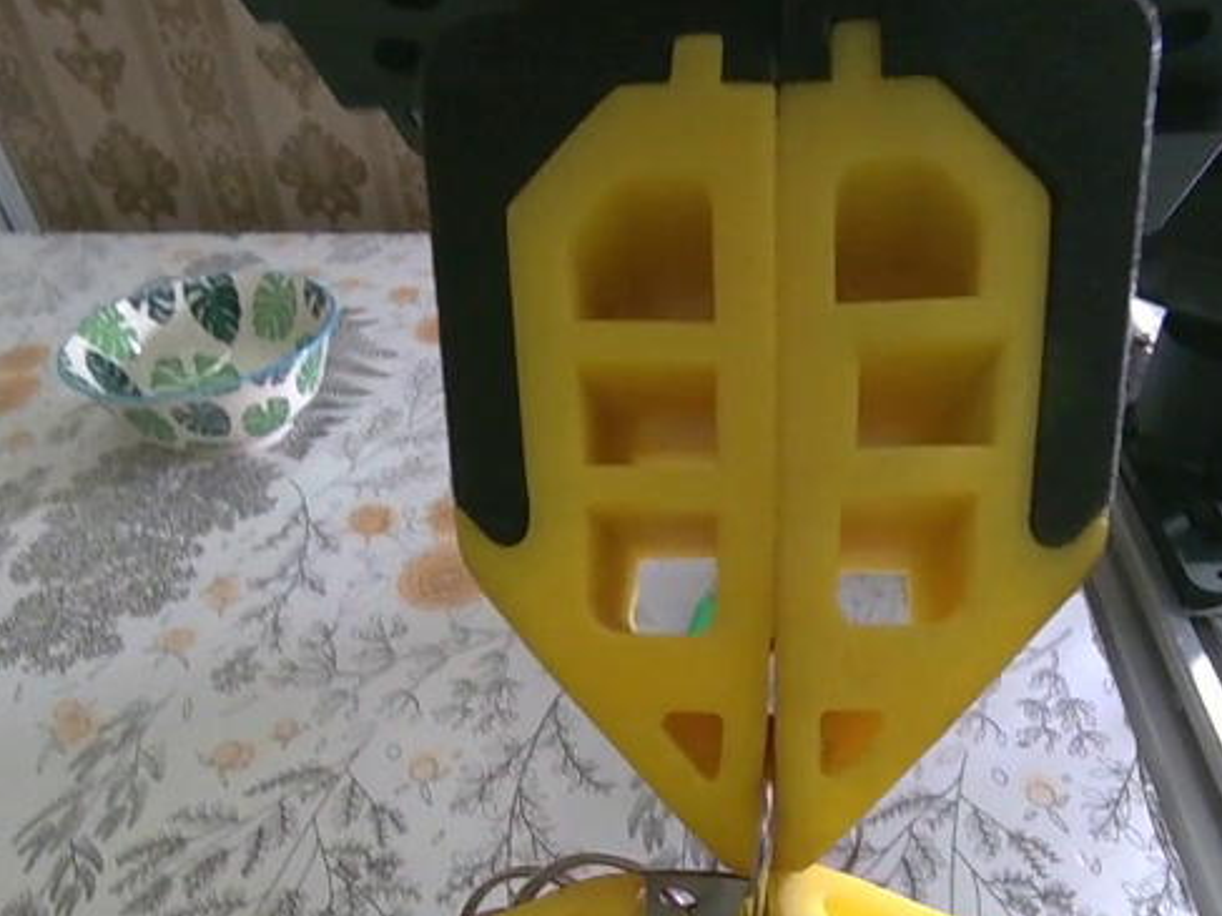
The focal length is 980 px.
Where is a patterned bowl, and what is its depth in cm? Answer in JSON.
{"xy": [204, 362], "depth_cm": 49.7}
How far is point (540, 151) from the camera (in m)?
0.071
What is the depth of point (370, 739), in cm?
33.6
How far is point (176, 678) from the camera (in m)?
0.358
